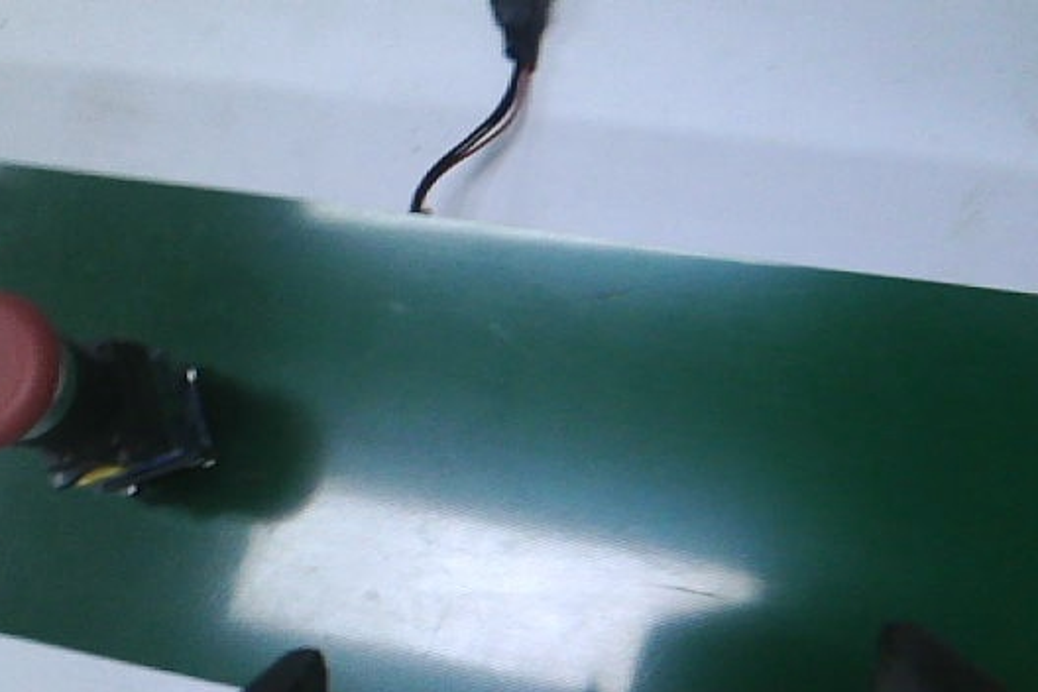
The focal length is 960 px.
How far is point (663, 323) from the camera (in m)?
0.265
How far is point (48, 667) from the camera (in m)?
0.334
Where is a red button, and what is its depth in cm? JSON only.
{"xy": [14, 345], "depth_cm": 19.6}
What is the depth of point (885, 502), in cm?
24.8
